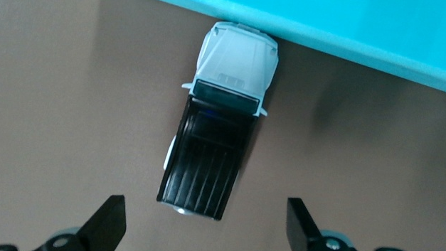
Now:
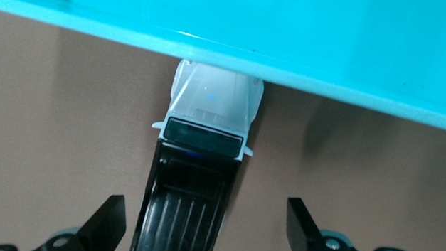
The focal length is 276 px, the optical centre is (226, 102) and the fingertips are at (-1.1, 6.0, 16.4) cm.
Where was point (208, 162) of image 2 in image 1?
[230, 116]
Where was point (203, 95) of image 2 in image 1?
[226, 62]
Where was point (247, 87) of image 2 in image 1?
[265, 55]
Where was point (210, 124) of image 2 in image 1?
[232, 87]
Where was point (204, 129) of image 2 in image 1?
[226, 91]
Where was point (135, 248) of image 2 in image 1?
[163, 190]
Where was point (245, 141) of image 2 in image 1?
[261, 103]
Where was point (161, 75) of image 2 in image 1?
[187, 48]
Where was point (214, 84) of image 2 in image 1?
[237, 52]
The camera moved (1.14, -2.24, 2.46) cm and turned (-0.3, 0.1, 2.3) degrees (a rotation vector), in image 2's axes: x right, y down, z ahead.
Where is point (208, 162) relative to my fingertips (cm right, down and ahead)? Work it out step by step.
Match in image 1: (230, 116)
Lens distortion: small
With the camera's turn undone = (230, 116) rotated by (0.3, -0.1, -2.3) degrees = (230, 114)
Disparity in y = 114 − 162 = -48 px
Pixels from centre = 114 − 102 = 12 px
Depth = (focal length × move down − pixels from centre × move ahead) ÷ disparity = (276 × (-2.24) − 12 × 2.46) ÷ (-48) = (-618.24 − 29.52) ÷ (-48) = -647.76 ÷ (-48) = 13.5 cm
Right of the camera = (x − centre x) × depth ÷ focal length = (208 − 226) × 13.5 ÷ 276 = -0.9 cm
Down from the camera = (y − centre y) × depth ÷ focal length = (162 − 102) × 13.5 ÷ 276 = 2.9 cm
Offset = (right, down, depth) − fingertips = (-0.9, 2.9, 13.5) − (-1.1, 6.0, 16.4) = (0.2, -3.1, -2.9) cm
Would the fingertips close on that exact spot? no
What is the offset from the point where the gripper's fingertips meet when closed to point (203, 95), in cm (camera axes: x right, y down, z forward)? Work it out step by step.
Match in image 1: (226, 62)
Lens distortion: small
With the camera's turn undone = (226, 62) rotated by (0.3, -0.1, -2.3) degrees = (224, 61)
Disparity in y = 61 − 95 = -34 px
Pixels from centre = 61 − 102 = -41 px
Depth = (focal length × move down − pixels from centre × move ahead) ÷ disparity = (276 × (-2.24) − (-41) × 2.46) ÷ (-34) = (-618.24 − (-100.86)) ÷ (-34) = -517.38 ÷ (-34) = 15.2 cm
Right of the camera = (x − centre x) × depth ÷ focal length = (203 − 226) × 15.2 ÷ 276 = -1.3 cm
Down from the camera = (y − centre y) × depth ÷ focal length = (95 − 102) × 15.2 ÷ 276 = -0.4 cm
Offset = (right, down, depth) − fingertips = (-1.3, -0.4, 15.2) − (-1.1, 6.0, 16.4) = (-0.2, -6.4, -1.2) cm
Would the fingertips close on that exact spot? no
